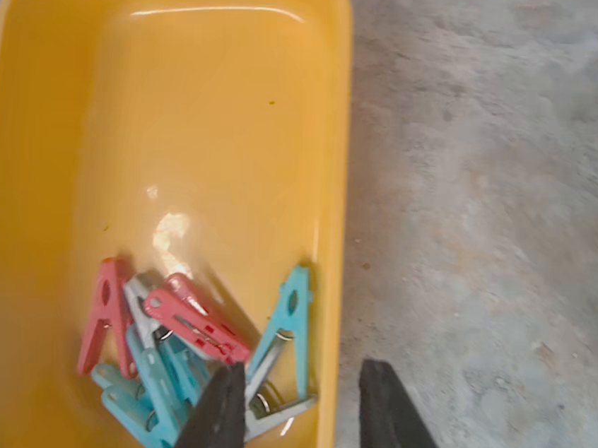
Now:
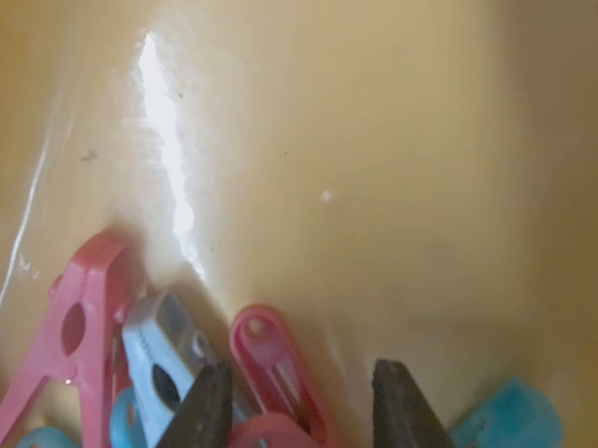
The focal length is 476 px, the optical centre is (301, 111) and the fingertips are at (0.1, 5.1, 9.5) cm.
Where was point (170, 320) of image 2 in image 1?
[145, 282]
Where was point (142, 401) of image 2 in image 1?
[136, 317]
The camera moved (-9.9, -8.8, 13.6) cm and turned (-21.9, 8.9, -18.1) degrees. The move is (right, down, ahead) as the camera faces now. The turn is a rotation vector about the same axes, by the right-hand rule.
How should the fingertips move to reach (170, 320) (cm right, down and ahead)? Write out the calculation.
Same point in image 1: (145, 282)
Lens distortion: small
With the camera's turn undone = (145, 282) rotated by (21.9, -8.9, 18.1) degrees = (48, 31)
Disparity in y = 31 - 320 = -289 px
Pixels from centre = 31 - 111 = -80 px
Depth = (focal length · move down - pixels from centre · move ahead) / disparity = (476 · (-8.8) - (-80) · 13.6) / (-289) = (-4188.8 - (-1088)) / (-289) = -3100.8 / (-289) = 10.7 cm
Right of the camera ≈ -2.9 cm
Down from the camera ≈ 4.4 cm
Offset = (right, down, depth) - fingertips = (-2.9, 4.4, 10.7) - (0.1, 5.1, 9.5) = (-3.0, -0.7, 1.2) cm
Between the fingers? maybe
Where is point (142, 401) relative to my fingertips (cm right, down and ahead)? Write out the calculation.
Same point in image 1: (136, 317)
Lens distortion: small
With the camera's turn undone = (136, 317) rotated by (21.9, -8.9, 18.1) degrees = (33, 62)
Disparity in y = 62 - 401 = -339 px
Pixels from centre = 62 - 111 = -49 px
Depth = (focal length · move down - pixels from centre · move ahead) / disparity = (476 · (-8.8) - (-49) · 13.6) / (-339) = (-4188.8 - (-666.4)) / (-339) = -3522.4 / (-339) = 10.4 cm
Right of the camera ≈ -3.5 cm
Down from the camera ≈ 5.9 cm
Offset = (right, down, depth) - fingertips = (-3.5, 5.9, 10.4) - (0.1, 5.1, 9.5) = (-3.6, 0.8, 0.9) cm
Between the fingers? maybe
